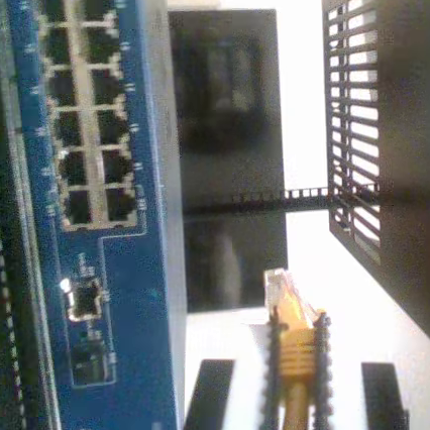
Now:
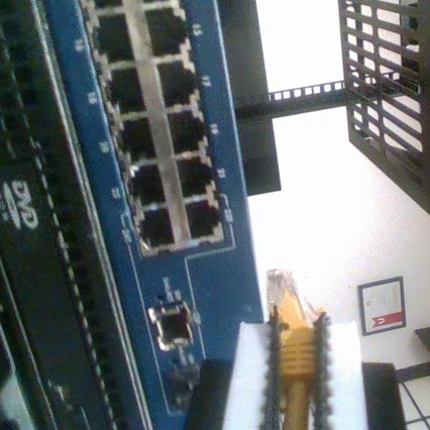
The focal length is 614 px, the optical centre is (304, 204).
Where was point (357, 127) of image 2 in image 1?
[338, 218]
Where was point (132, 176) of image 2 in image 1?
[62, 159]
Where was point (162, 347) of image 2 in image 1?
[71, 318]
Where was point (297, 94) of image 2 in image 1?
[295, 195]
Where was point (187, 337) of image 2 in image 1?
[95, 313]
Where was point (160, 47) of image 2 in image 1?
[94, 57]
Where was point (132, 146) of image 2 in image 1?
[64, 134]
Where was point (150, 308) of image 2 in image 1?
[66, 279]
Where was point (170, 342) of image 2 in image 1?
[79, 315]
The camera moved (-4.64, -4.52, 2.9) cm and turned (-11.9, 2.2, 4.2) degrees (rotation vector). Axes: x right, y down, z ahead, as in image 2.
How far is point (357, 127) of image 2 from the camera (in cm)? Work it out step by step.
Same point in image 1: (338, 218)
Lens distortion: small
With the camera's turn undone = (338, 218) rotated by (11.9, -2.2, -4.2) degrees = (311, 88)
Parallax in x = 311 - 357 = -46 px
Pixels from centre = 311 - 304 = 7 px
Depth = (focal length × move right - pixels from centre × move ahead) / parallax = (614 × (-4.64) - 7 × 2.9) / (-46) = (-2848.96 - 20.3) / (-46) = -2869.26 / (-46) = 62.4 cm
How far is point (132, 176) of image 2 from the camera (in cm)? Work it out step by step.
Same point in image 1: (62, 159)
Lens distortion: small
With the camera's turn undone = (62, 159) rotated by (11.9, -2.2, -4.2) degrees = (18, 45)
Parallax in y = 45 - 176 = -131 px
Pixels from centre = 45 - 204 = -159 px
Depth = (focal length × move down - pixels from centre × move ahead) / parallax = (614 × (-4.52) - (-159) × 2.9) / (-131) = (-2775.28 - (-461.1)) / (-131) = -2314.18 / (-131) = 17.7 cm
